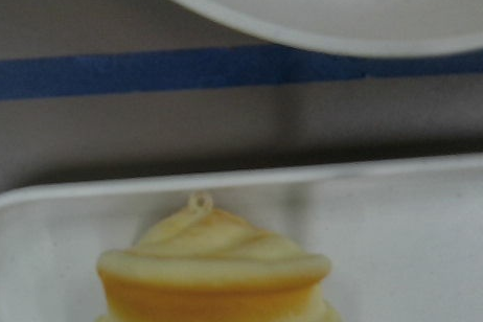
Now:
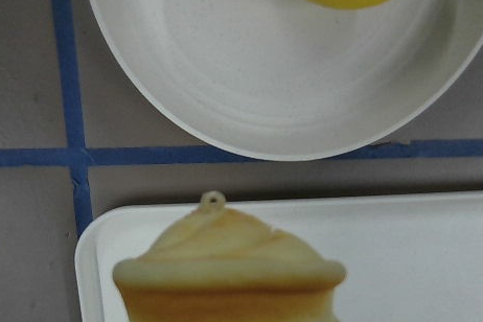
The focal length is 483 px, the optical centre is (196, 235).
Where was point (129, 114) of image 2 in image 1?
out of view
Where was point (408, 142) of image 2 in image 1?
out of view
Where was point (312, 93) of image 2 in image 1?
out of view
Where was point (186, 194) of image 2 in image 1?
[157, 159]
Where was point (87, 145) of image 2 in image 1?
out of view
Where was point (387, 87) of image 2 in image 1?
out of view
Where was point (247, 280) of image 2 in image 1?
moved
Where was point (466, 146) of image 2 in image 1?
out of view
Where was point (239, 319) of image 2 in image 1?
moved
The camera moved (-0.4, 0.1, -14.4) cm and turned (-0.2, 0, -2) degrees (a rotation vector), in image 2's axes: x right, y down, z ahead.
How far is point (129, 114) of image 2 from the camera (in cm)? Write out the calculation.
Match in image 1: out of view, so can't triangulate
Depth by eye ≈ 26.2 cm
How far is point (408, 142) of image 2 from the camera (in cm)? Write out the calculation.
Match in image 1: out of view, so can't triangulate
Depth by eye ≈ 27.2 cm
